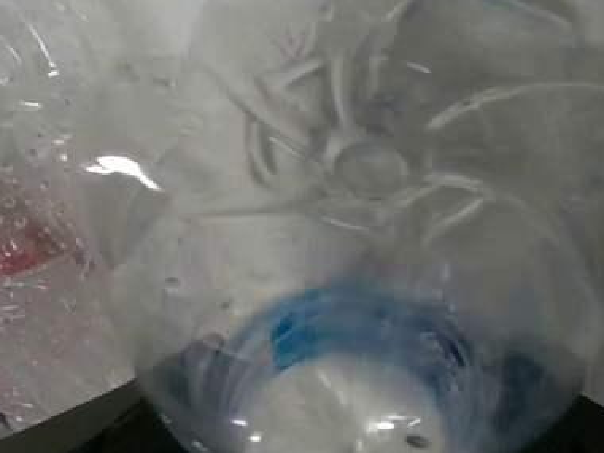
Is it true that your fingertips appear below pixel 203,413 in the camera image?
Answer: no
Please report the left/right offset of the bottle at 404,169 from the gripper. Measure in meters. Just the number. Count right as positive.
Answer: 0.010
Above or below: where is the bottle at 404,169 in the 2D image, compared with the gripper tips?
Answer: above
